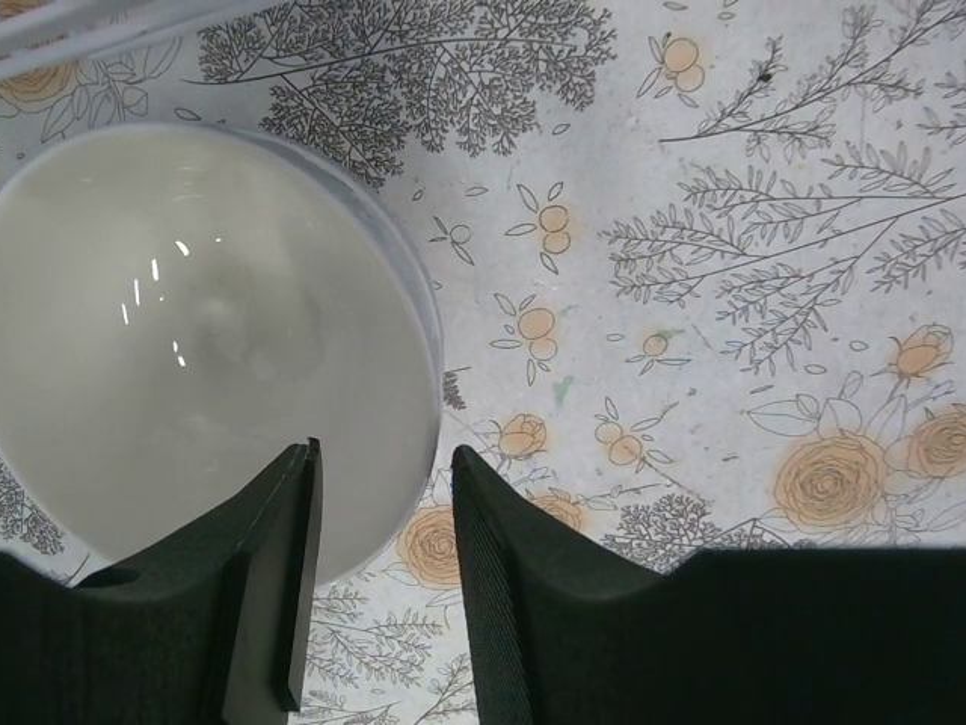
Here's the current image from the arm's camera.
Measured from the fingertips, the white bowl at [199, 316] is 3.2 inches away.
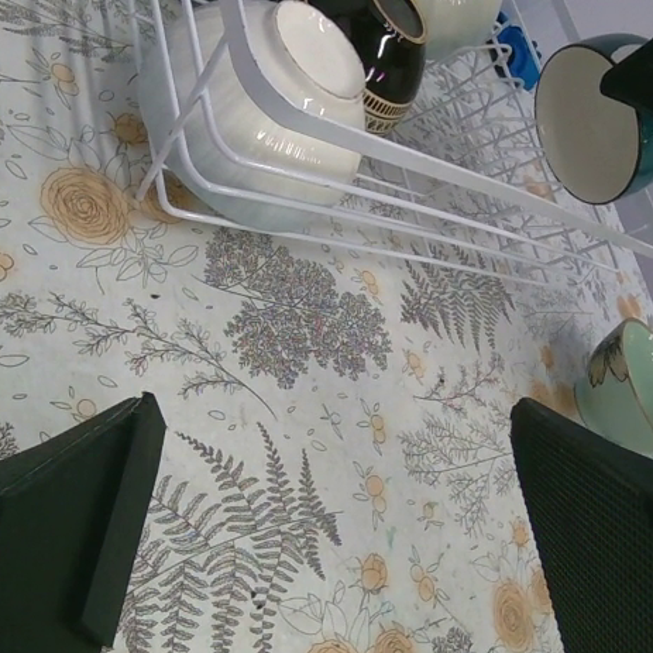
Measured from the fingertips, the white bowl at [305, 57] is 7.1 inches away.
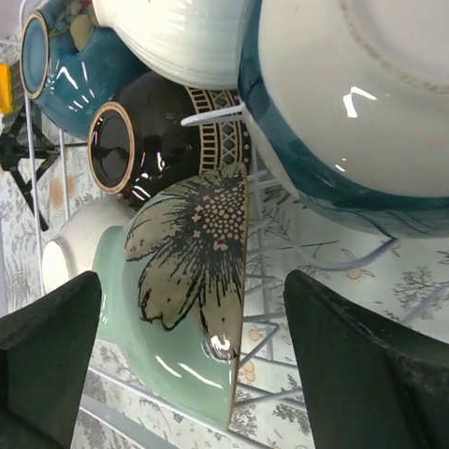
Measured from the fingertips, the dish rack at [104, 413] is 14.5 inches away.
